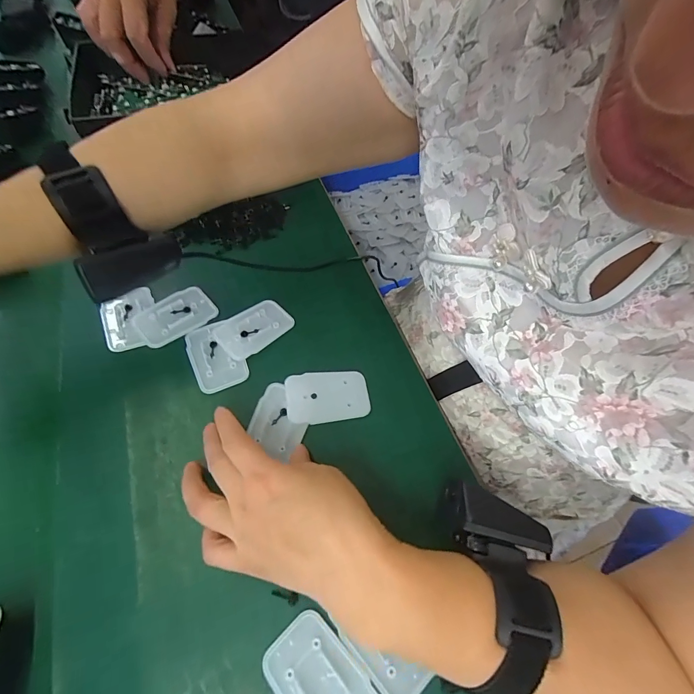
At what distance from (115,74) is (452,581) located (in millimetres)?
635

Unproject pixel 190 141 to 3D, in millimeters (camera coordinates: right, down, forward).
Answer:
(-108, -142, 249)

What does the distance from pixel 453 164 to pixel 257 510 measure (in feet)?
0.764

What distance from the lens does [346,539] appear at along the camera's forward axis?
18.8cm

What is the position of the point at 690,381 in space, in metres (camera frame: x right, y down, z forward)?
(0.151, 0.015, 0.158)

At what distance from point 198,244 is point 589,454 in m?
0.398

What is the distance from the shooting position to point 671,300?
15.5 cm

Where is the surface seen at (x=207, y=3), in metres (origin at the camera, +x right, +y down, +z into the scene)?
(-0.268, -0.659, 0.692)

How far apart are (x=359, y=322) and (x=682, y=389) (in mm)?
243

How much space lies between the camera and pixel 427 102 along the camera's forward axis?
204 millimetres

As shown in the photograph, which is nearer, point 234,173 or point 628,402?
point 628,402

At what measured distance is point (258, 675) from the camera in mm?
216

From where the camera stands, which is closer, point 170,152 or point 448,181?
point 448,181

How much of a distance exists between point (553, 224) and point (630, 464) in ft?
0.429

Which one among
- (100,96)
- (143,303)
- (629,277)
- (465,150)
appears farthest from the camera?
(100,96)

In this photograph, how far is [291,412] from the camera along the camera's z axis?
0.957ft

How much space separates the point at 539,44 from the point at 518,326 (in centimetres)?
14.4

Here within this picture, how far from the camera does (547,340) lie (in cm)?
22.0

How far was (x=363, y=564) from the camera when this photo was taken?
0.587 ft

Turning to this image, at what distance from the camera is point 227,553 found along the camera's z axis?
220mm

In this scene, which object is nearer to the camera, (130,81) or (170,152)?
(170,152)

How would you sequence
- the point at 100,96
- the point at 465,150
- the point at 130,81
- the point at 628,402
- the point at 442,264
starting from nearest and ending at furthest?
1. the point at 628,402
2. the point at 465,150
3. the point at 442,264
4. the point at 100,96
5. the point at 130,81

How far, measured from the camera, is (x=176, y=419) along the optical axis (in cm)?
29.8
